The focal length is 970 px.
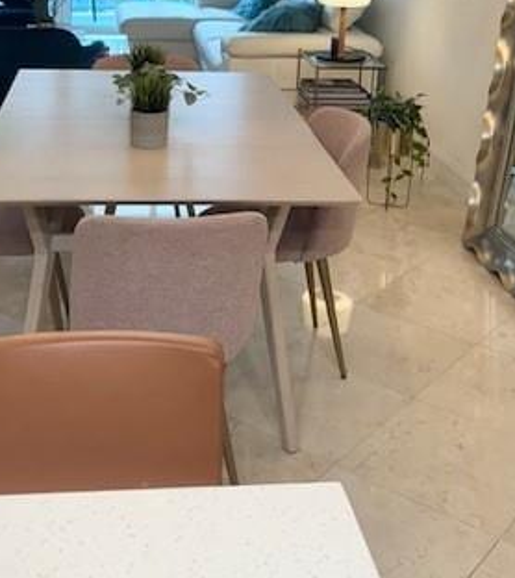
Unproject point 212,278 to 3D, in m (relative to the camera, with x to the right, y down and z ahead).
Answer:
(-0.10, -0.02, 2.21)

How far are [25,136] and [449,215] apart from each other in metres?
2.37

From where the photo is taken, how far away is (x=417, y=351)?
131 inches

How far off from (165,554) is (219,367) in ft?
1.27

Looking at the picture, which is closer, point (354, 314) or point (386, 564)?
point (386, 564)

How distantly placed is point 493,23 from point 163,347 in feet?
11.4

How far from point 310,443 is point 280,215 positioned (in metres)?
0.66

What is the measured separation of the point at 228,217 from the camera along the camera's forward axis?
216 centimetres

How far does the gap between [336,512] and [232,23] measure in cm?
622

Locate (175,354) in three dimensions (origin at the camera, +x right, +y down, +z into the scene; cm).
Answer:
(-12, 10, 147)

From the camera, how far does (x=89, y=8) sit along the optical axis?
30.0ft

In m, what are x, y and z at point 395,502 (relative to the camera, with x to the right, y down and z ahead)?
(0.35, 0.54, 2.55)

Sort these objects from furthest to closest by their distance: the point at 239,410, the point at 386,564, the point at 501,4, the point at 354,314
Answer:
the point at 501,4
the point at 354,314
the point at 239,410
the point at 386,564

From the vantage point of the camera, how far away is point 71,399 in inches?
57.5

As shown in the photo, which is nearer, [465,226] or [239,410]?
[239,410]

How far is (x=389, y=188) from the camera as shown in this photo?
15.5 feet

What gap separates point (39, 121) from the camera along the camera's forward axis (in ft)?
10.0

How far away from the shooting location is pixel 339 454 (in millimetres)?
2736

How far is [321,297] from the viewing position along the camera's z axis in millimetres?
3686

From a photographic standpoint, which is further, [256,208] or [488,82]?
[488,82]

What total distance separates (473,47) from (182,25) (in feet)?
10.4

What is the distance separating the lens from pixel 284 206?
250 centimetres

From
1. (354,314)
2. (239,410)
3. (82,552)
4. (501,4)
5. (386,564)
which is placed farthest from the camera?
(501,4)
